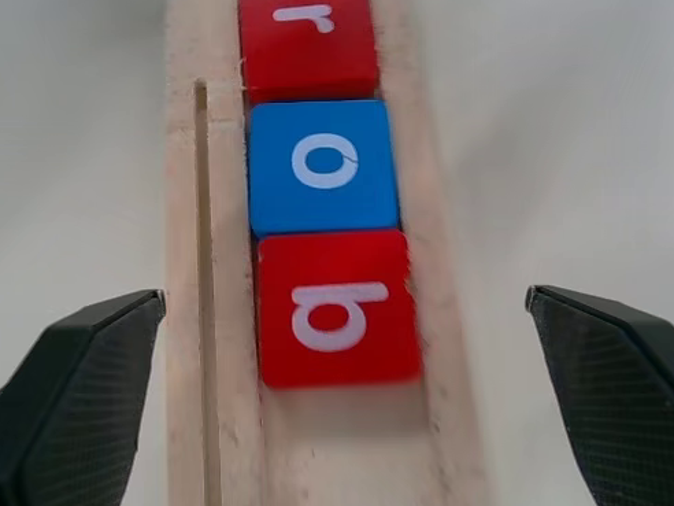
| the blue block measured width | 3.1 centimeters. |
